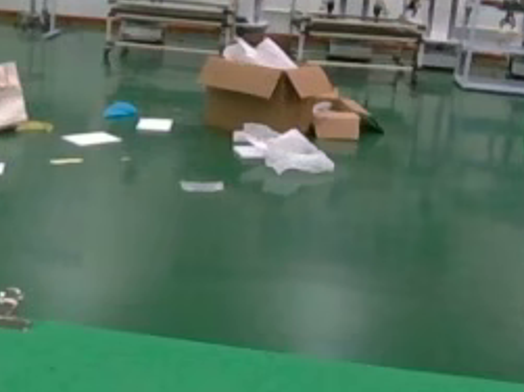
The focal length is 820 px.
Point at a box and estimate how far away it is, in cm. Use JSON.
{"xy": [247, 92], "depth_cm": 428.4}
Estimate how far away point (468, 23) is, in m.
5.972
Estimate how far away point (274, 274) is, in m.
2.806
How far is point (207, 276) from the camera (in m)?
2.751
